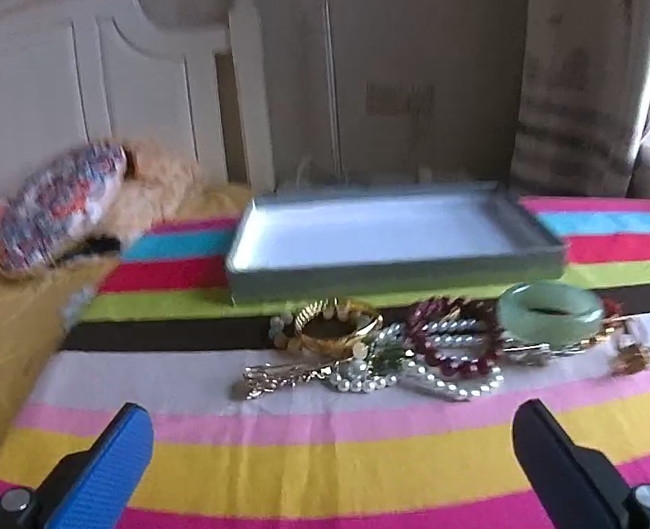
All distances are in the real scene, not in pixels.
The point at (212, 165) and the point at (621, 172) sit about nine hundred seventy-nine millimetres from each other.
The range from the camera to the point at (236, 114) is one thousand seventy-seven millimetres.
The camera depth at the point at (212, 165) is one thousand one hundred thirty-nine millimetres.
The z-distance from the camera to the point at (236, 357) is two hundred ninety-seven millimetres.
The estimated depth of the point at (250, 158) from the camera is one thousand one hundred twenty-two millimetres.
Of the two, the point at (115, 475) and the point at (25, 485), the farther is the point at (25, 485).
